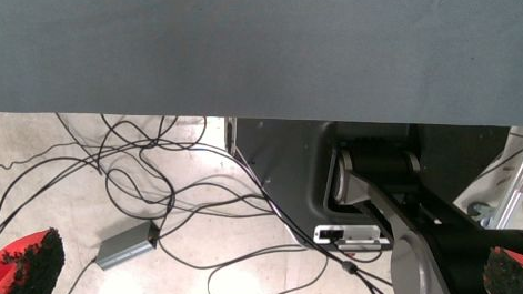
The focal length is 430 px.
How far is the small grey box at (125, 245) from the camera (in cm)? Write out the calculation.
Actual size ≈ 21.5 cm
Edge pixels: (97, 258), (158, 231)
Size in the image = √((158 − 97)² + (258 − 231)²) = 67 px
Distance from the camera = focal length × actual size ÷ size in the image = 430 × 21.5 ÷ 67 = 138.0 cm
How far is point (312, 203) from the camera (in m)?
1.02
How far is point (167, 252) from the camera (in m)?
1.53
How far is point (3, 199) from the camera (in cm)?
136.5
